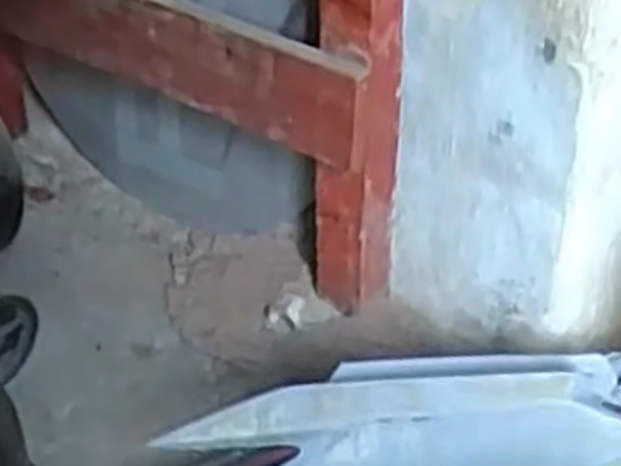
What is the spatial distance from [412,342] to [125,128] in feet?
1.24

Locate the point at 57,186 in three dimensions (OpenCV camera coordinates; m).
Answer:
(-0.274, -0.049, 1.242)

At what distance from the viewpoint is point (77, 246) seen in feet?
3.85

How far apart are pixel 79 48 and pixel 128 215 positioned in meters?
0.20

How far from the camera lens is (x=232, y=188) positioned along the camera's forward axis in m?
1.12

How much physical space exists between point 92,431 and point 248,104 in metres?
0.32

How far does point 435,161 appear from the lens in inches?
38.46

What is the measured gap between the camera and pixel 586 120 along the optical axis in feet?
2.77

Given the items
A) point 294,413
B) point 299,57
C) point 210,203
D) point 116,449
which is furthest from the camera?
point 210,203

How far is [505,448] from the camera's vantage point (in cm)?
83.8

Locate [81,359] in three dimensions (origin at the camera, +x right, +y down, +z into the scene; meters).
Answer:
(-0.215, 0.119, 1.066)

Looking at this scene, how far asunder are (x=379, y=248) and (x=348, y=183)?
80 millimetres

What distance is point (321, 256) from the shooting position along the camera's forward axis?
1014 millimetres

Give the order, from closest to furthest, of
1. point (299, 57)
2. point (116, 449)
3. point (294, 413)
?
point (294, 413)
point (299, 57)
point (116, 449)

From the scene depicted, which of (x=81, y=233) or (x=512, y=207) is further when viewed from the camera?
(x=81, y=233)

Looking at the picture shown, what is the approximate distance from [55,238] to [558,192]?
1.795ft

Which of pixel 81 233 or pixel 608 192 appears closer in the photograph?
pixel 608 192

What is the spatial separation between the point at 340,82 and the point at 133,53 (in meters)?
0.22

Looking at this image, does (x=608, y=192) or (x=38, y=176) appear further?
(x=38, y=176)

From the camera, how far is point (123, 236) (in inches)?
46.65

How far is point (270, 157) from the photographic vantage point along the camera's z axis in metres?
1.09

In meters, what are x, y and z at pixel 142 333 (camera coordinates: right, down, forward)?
(-0.162, 0.098, 1.096)

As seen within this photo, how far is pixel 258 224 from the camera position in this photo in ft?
3.71
